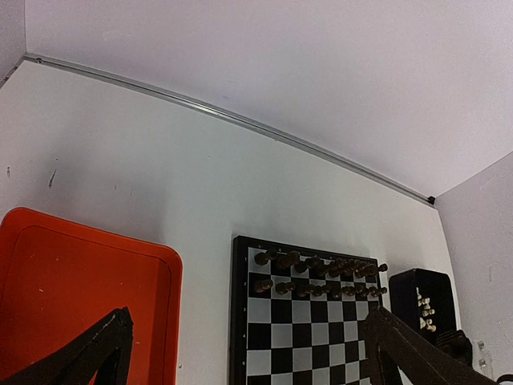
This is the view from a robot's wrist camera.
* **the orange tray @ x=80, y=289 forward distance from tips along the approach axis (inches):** 4.1
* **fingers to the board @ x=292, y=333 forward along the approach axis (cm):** 13.7
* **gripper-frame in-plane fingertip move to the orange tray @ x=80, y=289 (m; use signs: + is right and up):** (-0.175, -0.108)
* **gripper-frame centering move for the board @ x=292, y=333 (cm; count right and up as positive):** (+5.6, -21.1)
